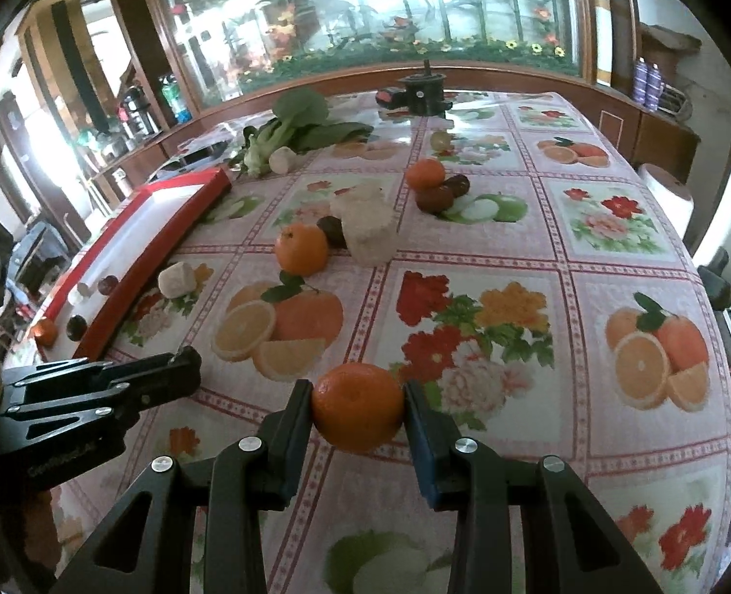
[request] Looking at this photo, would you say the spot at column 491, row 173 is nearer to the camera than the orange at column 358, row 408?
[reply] no
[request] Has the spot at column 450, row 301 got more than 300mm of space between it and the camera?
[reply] no
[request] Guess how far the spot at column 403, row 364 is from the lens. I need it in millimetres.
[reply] 150mm
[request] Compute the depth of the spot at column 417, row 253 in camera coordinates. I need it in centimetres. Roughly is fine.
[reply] 20cm
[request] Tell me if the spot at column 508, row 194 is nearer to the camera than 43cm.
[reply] yes
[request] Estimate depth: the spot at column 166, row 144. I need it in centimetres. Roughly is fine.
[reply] 115cm
